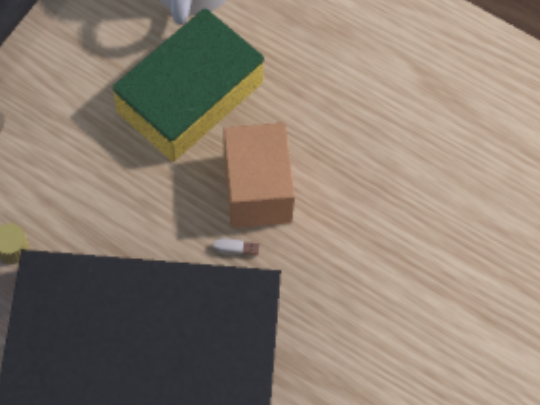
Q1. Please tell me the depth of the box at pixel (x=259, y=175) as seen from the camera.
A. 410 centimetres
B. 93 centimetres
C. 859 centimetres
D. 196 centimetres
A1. B.

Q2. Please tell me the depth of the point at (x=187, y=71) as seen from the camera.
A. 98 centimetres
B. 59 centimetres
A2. A.

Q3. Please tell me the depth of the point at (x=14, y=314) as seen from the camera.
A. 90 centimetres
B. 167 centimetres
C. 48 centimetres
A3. A.

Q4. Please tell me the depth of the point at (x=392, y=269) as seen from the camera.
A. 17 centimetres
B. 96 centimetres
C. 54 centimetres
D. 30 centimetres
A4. B.

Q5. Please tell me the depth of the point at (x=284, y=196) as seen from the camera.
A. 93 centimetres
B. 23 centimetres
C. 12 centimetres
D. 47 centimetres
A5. A.

